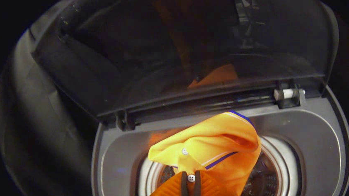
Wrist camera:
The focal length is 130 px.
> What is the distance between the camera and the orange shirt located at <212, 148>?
Roughly 0.14 meters.
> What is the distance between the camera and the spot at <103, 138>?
Roughly 0.20 meters.
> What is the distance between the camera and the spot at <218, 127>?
Roughly 0.14 meters.
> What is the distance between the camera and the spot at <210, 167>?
Roughly 0.13 meters.
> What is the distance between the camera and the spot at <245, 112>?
Roughly 0.14 meters.
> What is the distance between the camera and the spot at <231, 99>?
Roughly 0.15 meters.
